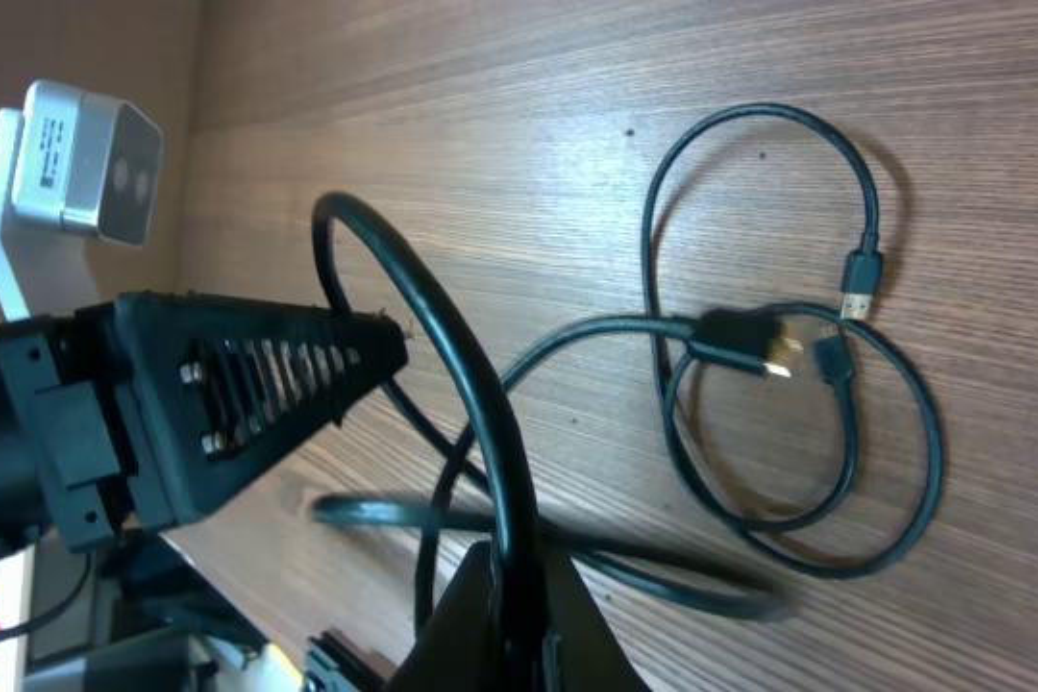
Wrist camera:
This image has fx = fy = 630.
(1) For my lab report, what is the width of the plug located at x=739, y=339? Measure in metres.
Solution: 0.031 metres
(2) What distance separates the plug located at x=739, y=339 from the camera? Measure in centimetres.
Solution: 32.2 centimetres
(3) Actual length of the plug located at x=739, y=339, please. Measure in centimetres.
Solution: 5.3 centimetres
